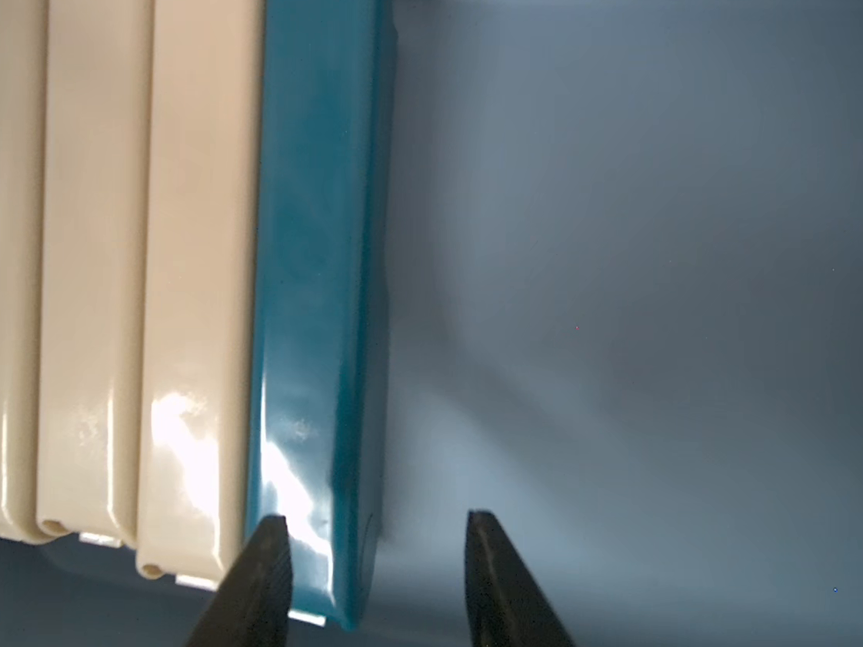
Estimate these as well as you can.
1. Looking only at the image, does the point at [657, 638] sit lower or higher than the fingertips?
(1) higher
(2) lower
2
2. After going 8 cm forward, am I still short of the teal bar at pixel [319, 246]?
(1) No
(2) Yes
1
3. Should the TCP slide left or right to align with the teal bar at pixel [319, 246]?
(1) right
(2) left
2
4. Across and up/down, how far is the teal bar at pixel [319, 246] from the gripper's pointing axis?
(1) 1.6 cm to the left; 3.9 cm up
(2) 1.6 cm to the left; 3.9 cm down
1
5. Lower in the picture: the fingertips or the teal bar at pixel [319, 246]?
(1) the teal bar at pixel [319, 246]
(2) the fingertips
2
